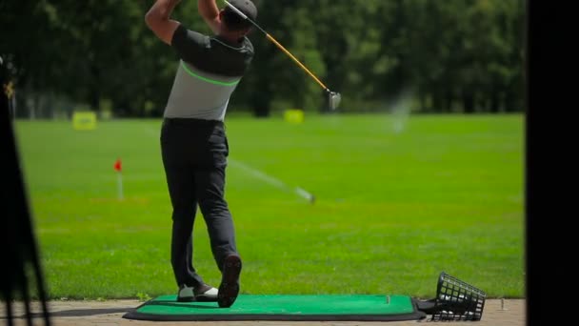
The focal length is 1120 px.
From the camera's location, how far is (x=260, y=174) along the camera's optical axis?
31125 mm

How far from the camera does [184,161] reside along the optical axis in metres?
7.71

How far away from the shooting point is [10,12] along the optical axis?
253 feet

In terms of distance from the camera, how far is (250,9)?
7633mm

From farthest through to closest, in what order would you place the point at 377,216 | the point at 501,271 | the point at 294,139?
the point at 294,139, the point at 377,216, the point at 501,271

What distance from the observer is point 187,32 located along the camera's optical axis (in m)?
7.46

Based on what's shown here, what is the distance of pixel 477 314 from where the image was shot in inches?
290

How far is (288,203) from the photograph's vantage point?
2186 centimetres

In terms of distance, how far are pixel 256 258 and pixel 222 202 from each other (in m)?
5.02

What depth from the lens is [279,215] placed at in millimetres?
19047

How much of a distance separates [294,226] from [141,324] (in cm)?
1003

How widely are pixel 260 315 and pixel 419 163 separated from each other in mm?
29771

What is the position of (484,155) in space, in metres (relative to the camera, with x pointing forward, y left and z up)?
(40.72, -7.06, 0.26)

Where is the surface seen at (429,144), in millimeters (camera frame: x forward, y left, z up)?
(49750, -6179, 823)

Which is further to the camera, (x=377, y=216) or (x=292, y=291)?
(x=377, y=216)

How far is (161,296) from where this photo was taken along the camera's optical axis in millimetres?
8281

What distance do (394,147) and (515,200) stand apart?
25197mm

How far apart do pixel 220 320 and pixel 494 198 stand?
16.7 metres

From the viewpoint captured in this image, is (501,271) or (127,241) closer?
(501,271)

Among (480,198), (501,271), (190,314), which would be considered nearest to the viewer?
(190,314)

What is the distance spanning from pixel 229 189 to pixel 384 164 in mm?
11310

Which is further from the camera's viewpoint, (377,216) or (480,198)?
(480,198)

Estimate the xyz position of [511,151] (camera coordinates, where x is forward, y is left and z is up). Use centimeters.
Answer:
(4338, -859, 46)
